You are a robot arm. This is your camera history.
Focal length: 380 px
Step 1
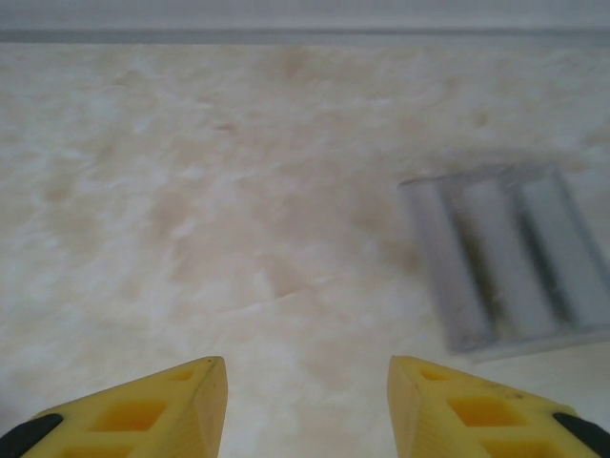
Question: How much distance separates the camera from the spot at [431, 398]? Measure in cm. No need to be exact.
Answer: ~7 centimeters.

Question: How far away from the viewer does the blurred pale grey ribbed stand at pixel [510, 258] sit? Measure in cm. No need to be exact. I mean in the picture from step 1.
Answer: ~21 centimeters.

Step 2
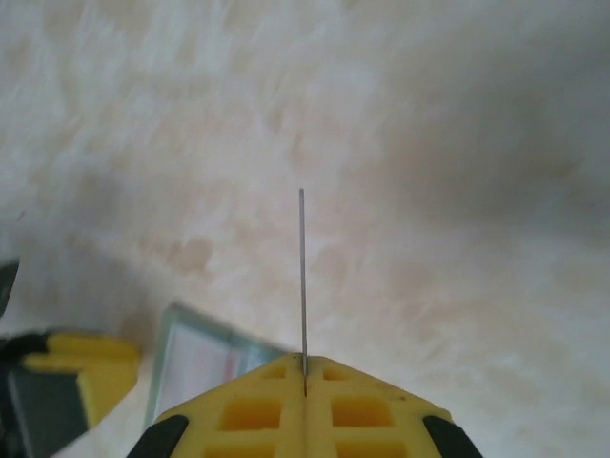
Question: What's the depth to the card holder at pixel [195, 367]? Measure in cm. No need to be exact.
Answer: ~26 centimeters.

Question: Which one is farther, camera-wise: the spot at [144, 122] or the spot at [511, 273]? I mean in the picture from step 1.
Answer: The spot at [144, 122].

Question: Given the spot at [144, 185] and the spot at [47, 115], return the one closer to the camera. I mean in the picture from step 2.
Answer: The spot at [144, 185].

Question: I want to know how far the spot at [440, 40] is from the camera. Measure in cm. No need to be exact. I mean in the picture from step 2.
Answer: ~19 centimeters.

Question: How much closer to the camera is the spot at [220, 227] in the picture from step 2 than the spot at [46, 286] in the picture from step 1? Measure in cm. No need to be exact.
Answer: 7 centimeters.

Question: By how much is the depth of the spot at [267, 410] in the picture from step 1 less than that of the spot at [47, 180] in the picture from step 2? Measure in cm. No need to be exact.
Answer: 11 centimeters.

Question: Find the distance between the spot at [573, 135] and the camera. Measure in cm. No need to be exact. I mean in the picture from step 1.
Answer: ~29 centimeters.

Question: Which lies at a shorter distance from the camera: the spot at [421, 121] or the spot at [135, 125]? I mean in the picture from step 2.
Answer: The spot at [421, 121].

